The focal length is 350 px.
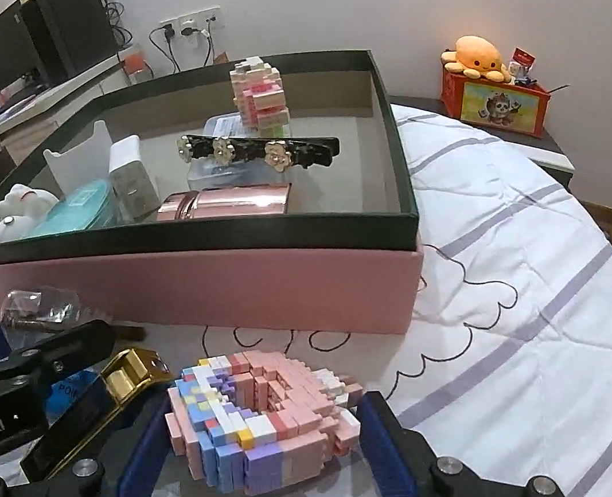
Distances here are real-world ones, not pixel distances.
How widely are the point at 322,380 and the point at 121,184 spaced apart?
0.17 m

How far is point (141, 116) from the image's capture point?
314mm

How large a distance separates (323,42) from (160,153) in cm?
102.2

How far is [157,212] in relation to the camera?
210 mm

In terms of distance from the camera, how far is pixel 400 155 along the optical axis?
0.438 ft

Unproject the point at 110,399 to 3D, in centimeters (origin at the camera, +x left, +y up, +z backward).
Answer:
(6.1, -4.6, -9.1)

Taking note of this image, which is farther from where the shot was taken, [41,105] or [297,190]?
[41,105]

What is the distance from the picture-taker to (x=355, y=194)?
0.20m

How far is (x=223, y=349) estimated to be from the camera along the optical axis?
0.14 meters

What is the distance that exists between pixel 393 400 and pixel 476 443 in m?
0.04

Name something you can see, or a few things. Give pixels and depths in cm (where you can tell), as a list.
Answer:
- orange plush [477,57]: 82.2 cm
- pastel brick model [258,421]: 8.2 cm
- quilted bed [529,318]: 13.5 cm
- monitor [0,54]

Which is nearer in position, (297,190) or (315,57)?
(297,190)

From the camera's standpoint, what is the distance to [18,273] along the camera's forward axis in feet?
0.46

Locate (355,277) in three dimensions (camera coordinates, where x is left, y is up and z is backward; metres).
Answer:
(-0.017, -0.010, -0.119)

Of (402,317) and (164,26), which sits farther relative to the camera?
(164,26)

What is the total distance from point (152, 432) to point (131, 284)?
0.244ft

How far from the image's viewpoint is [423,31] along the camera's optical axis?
0.97 m

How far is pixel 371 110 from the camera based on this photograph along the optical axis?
285mm
